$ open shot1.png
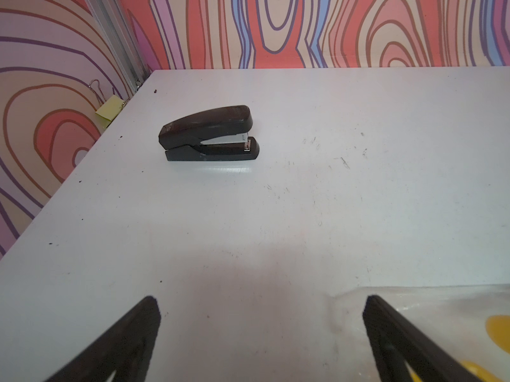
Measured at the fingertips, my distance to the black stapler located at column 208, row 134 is 6 in.
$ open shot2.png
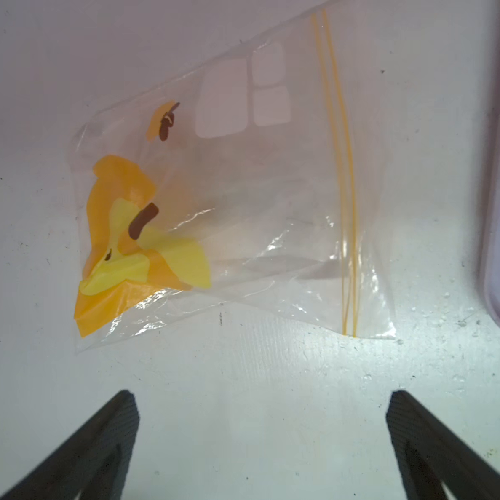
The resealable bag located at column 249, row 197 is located 5 in from the end effector's fingertips.
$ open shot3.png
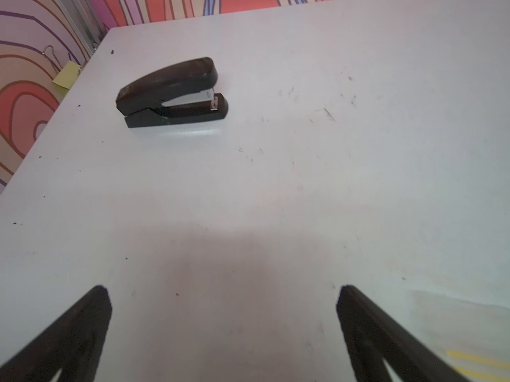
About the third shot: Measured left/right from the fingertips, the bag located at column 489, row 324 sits 5 in to the right.
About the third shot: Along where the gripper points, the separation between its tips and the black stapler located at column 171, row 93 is 6 in.
